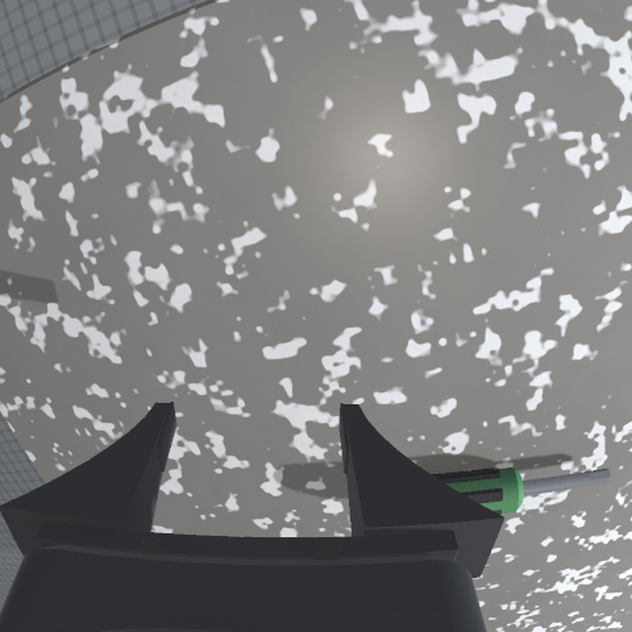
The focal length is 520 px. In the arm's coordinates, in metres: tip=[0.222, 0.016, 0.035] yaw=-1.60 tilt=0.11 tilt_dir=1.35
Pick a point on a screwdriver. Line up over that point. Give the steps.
Screwdriver: at (510, 486)
Where the gripper would land: (278, 337)
Offset right in the image ≈ 0.097 m
Offset up in the image ≈ -0.056 m
Image right, in the arm's axes = (cos(yaw), sin(yaw)) = (cos(-1.60), sin(-1.60)) = (-0.029, -1.000)
Image up, in the arm's axes = (-sin(yaw), cos(yaw)) = (1.000, -0.029)
Move = offset right × image right + offset up × image up = 0.097 × (-0.029, -1.000) + (-0.056) × (1.000, -0.029) = (-0.059, -0.095) m
Goal = tip + move = (0.222, 0.016) + (-0.059, -0.095) = (0.163, -0.079) m
Length of the move = √((-0.059)² + (-0.095)²) = 0.112 m
Lined up before the move (within 0.02 m)? 0.112 ≥ 0.02, so no
